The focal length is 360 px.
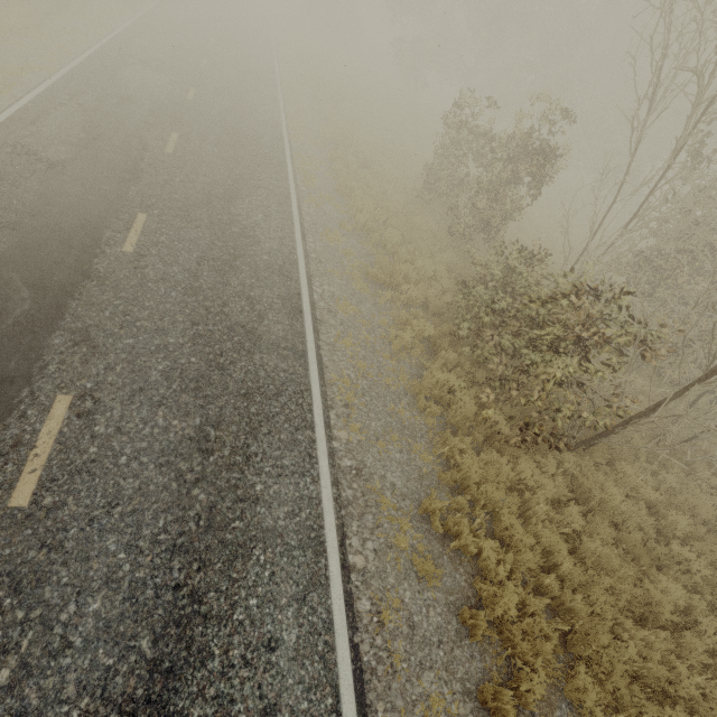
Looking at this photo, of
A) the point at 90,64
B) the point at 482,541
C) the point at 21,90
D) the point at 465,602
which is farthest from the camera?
the point at 90,64

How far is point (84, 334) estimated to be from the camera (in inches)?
222

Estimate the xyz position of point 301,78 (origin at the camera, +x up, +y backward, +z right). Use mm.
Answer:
(17823, -22859, -3607)

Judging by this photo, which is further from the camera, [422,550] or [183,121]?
[183,121]

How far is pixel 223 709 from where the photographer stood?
355 centimetres

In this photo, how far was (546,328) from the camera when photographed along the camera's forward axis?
6.52m

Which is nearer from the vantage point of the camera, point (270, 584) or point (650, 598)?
point (270, 584)

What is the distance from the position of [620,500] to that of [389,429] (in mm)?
5159

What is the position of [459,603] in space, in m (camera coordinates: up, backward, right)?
(-3.55, -5.20, 1.47)

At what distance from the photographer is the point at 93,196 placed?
791 cm

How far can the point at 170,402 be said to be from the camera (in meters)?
5.40

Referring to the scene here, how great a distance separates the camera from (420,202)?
593 inches

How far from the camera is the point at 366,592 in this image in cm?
485

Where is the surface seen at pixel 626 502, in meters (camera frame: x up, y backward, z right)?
(-2.98, -7.41, 5.55)

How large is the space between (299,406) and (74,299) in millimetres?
4147

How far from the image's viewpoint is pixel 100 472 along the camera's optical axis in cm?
448

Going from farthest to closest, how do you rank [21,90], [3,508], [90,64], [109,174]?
[90,64] → [21,90] → [109,174] → [3,508]

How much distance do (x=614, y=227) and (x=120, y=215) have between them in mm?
28205

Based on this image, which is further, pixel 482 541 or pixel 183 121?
pixel 183 121

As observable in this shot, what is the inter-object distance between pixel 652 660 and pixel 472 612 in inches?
123

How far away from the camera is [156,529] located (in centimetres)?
430

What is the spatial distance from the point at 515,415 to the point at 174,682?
757 cm
